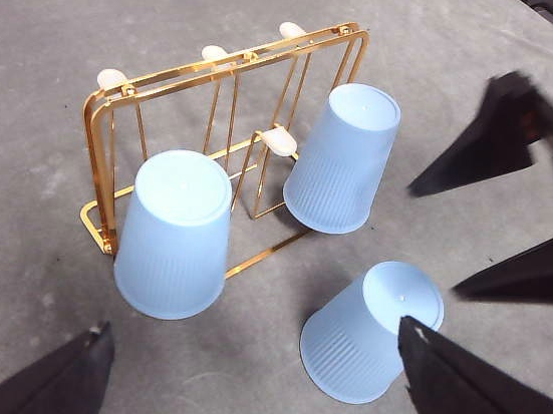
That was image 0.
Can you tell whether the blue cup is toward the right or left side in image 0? Left.
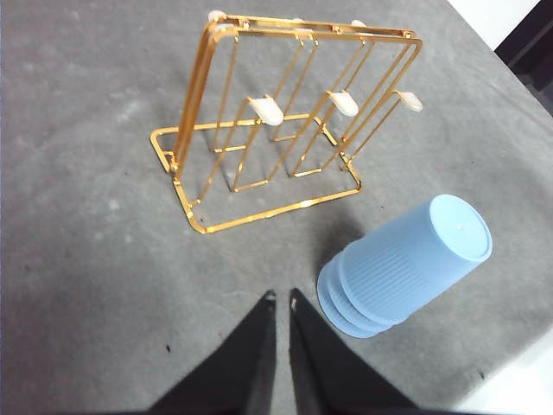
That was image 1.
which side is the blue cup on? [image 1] Right.
